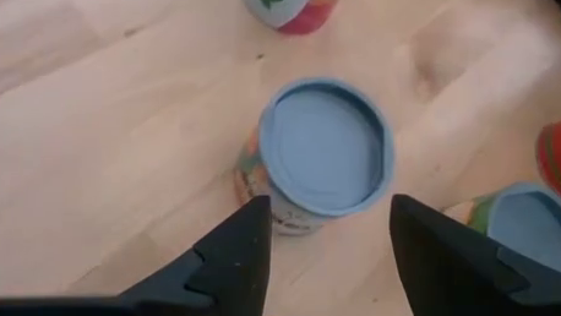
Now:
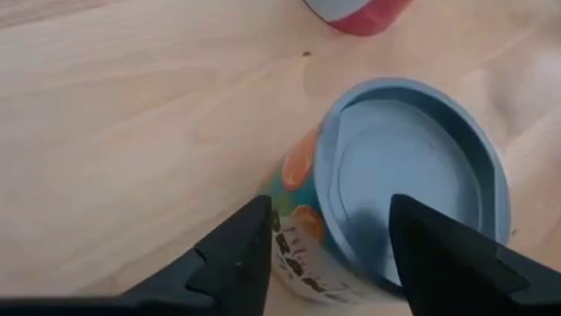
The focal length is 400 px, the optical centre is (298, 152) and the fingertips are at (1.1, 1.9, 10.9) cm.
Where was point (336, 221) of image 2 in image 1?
[281, 180]
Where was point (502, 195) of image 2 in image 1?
[390, 147]
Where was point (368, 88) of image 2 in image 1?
[292, 87]
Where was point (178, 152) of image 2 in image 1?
[170, 147]
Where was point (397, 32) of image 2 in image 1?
[333, 25]
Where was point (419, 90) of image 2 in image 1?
[330, 83]
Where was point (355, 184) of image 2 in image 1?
[294, 155]
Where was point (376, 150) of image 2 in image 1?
[305, 128]
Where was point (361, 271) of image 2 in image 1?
[315, 211]
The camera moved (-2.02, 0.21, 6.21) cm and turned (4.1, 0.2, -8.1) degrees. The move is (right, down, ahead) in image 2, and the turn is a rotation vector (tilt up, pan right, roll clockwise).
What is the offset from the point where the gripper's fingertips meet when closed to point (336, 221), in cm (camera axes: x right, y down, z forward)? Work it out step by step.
In image 1: (281, 180)
Lens distortion: small
Corrected for the turn = (281, 180) rotated by (-4.1, -0.2, 8.1) degrees = (274, 206)
Parallax in x = 274 - 336 = -62 px
Pixels from centre = 274 - 298 = -24 px
Depth = (focal length × move right - pixels from centre × move ahead) / parallax = (400 × (-2.02) - (-24) × 6.21) / (-62) = (-808 - (-149.04)) / (-62) = -658.96 / (-62) = 10.6 cm
Right of the camera = (x - centre x) × depth / focal length = (336 - 298) × 10.6 / 400 = 1.0 cm
Down from the camera = (y - centre y) × depth / focal length = (221 - 152) × 10.6 / 400 = 1.8 cm
From the fingertips = (right, down, depth) - fingertips = (1.0, 1.8, 10.6) - (1.1, 1.9, 10.9) = (-0.1, -0.1, -0.3) cm
Would closing now pinch that exact spot? yes
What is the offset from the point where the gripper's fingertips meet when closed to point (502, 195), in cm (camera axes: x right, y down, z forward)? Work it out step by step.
In image 1: (390, 147)
Lens distortion: small
Corrected for the turn = (390, 147) rotated by (-4.1, -0.2, 8.1) degrees = (387, 189)
Parallax in x = 387 - 502 = -115 px
Pixels from centre = 387 - 298 = 89 px
Depth = (focal length × move right - pixels from centre × move ahead) / parallax = (400 × (-2.02) - 89 × 6.21) / (-115) = (-808 - 552.69) / (-115) = -1360.69 / (-115) = 11.8 cm
Right of the camera = (x - centre x) × depth / focal length = (502 - 298) × 11.8 / 400 = 6.0 cm
Down from the camera = (y - centre y) × depth / focal length = (195 - 152) × 11.8 / 400 = 1.3 cm
From the fingertips = (right, down, depth) - fingertips = (6.0, 1.3, 11.8) - (1.1, 1.9, 10.9) = (4.9, -0.6, 0.9) cm
Would closing now pinch that exact spot? no
